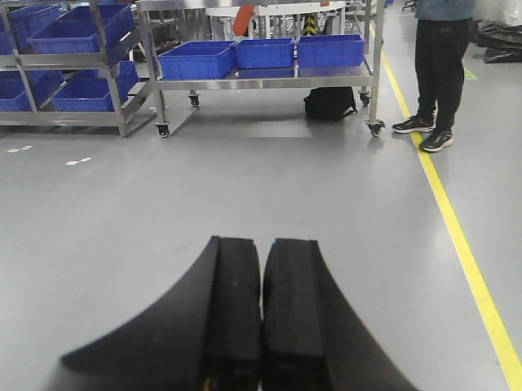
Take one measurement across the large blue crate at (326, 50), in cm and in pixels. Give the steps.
Physical size ≈ 42.0 cm
Edges: (297, 52), (362, 49)
Size in the image = √((362 − 297)² + (52 − 49)²) = 65 px
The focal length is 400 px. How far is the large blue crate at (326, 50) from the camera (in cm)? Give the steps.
Depth = focal length × physical size ÷ size in the image = 400 × 42.0 ÷ 65 = 258.5 cm
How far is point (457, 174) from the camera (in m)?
2.02
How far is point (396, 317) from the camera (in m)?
1.25
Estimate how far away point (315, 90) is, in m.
2.82
